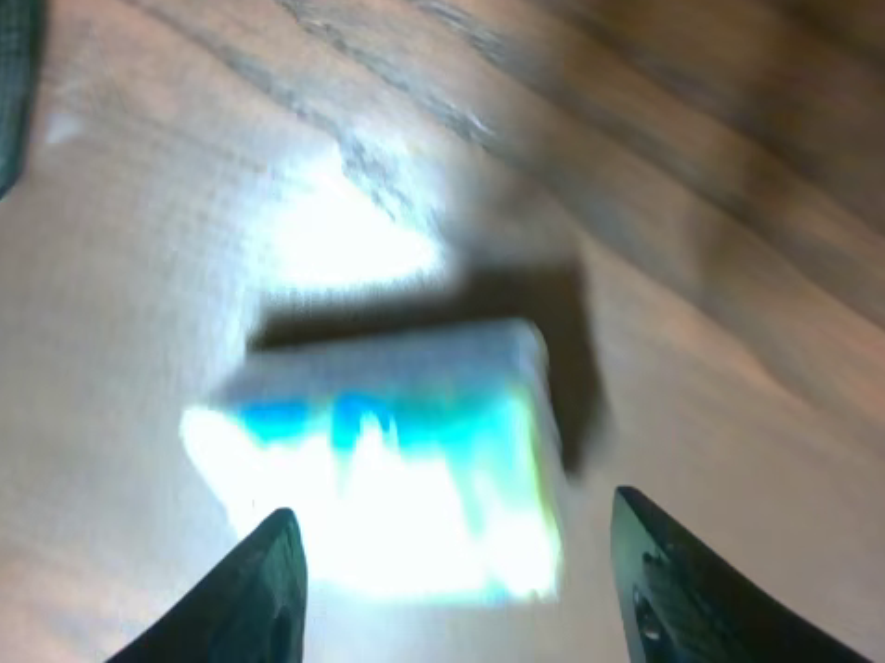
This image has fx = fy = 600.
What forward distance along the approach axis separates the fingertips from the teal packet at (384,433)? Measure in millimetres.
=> 24 millimetres
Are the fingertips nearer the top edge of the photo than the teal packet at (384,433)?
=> no
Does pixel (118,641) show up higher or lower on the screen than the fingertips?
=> lower
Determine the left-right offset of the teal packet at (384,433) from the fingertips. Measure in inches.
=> 0.4 inches to the left
